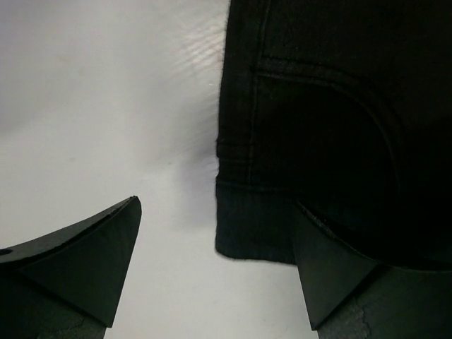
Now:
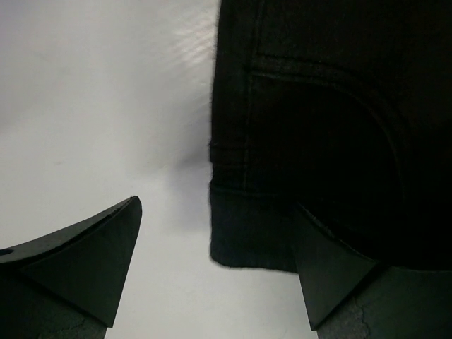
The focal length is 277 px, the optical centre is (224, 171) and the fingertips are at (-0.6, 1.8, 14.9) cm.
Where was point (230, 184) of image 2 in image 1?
[236, 178]
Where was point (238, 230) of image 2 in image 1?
[243, 223]
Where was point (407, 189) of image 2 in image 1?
[403, 184]
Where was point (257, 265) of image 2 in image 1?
[260, 257]
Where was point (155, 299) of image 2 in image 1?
[160, 295]
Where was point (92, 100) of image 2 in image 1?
[106, 99]
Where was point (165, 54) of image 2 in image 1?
[177, 56]
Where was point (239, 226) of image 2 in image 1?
[244, 219]
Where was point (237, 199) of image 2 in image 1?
[242, 192]
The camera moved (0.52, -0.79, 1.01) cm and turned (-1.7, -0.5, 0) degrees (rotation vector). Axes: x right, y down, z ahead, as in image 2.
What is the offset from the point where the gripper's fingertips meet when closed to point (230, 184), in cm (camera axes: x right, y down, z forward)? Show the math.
Same point in image 1: (236, 178)
Lens distortion: small
With the camera's turn undone = (236, 178) rotated by (1.7, 0.5, 0) degrees = (238, 170)
Disparity in y = 170 - 184 = -14 px
Pixels from centre = 170 - 171 = -1 px
Depth = (focal length * move down - pixels from centre * move ahead) / disparity = (277 * (-0.79) - (-1) * 1.01) / (-14) = (-218.83 - (-1.01)) / (-14) = -217.82 / (-14) = 15.6 cm
Right of the camera = (x - centre x) * depth / focal length = (230 - 224) * 15.6 / 277 = 0.3 cm
Down from the camera = (y - centre y) * depth / focal length = (184 - 171) * 15.6 / 277 = 0.7 cm
Offset = (right, down, depth) - fingertips = (0.3, 0.7, 15.6) - (-0.6, 1.8, 14.9) = (0.9, -1.1, 0.7) cm
Between the fingers? maybe
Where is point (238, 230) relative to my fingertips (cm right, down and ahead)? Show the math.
Same point in image 1: (243, 223)
Lens distortion: small
With the camera's turn undone = (243, 223) rotated by (1.7, 0.5, 0) degrees = (245, 215)
Disparity in y = 215 - 230 = -15 px
Pixels from centre = 215 - 171 = 44 px
Depth = (focal length * move down - pixels from centre * move ahead) / disparity = (277 * (-0.79) - 44 * 1.01) / (-15) = (-218.83 - 44.44) / (-15) = -263.27 / (-15) = 17.6 cm
Right of the camera = (x - centre x) * depth / focal length = (238 - 224) * 17.6 / 277 = 0.9 cm
Down from the camera = (y - centre y) * depth / focal length = (230 - 171) * 17.6 / 277 = 3.7 cm
Offset = (right, down, depth) - fingertips = (0.9, 3.7, 17.6) - (-0.6, 1.8, 14.9) = (1.5, 1.9, 2.7) cm
Between the fingers? no
